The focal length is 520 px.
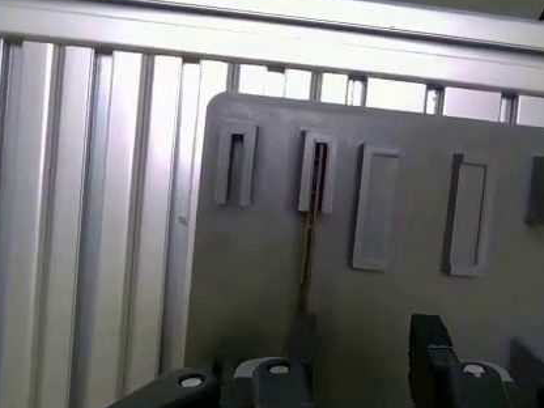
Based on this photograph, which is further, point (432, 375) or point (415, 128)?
point (415, 128)

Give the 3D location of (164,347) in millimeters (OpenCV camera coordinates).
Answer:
(-51, 68, 257)

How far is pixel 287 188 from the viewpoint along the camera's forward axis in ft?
0.792

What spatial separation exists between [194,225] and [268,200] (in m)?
0.038

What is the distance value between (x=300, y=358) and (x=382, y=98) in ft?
0.514

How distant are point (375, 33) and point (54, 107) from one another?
15.6 centimetres

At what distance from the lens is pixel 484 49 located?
0.248 metres

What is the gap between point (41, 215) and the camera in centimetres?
25.0

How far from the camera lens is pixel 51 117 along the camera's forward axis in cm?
24.5

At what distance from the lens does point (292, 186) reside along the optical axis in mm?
241

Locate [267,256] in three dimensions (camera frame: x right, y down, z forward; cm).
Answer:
(-0.2, 2.5, 24.6)

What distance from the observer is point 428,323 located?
15.0 cm

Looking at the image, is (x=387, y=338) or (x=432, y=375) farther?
(x=387, y=338)

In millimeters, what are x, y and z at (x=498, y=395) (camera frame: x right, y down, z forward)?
(45, 38, 99)

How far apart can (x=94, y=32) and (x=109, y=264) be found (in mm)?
108

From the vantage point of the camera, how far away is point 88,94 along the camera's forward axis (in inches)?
9.62

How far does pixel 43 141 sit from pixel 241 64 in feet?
0.319

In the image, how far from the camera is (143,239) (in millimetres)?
252

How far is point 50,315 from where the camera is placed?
0.254 meters

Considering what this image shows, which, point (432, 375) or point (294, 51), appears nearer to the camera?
point (432, 375)

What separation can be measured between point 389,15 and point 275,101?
7.1 centimetres
